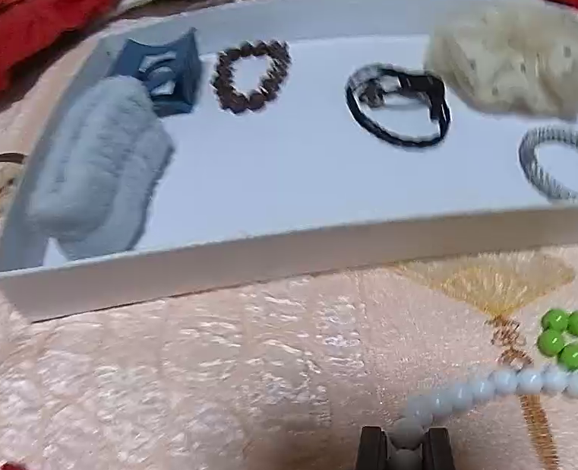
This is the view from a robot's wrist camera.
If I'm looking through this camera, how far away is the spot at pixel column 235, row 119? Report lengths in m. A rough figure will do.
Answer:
About 0.25 meters.
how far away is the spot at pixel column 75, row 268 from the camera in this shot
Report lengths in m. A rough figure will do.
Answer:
It's about 0.16 meters away.
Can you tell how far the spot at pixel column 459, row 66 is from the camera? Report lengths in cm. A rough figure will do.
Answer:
Its depth is about 23 centimeters.
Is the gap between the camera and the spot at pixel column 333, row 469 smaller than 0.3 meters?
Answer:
yep
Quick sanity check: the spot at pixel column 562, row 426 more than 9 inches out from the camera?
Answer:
nope
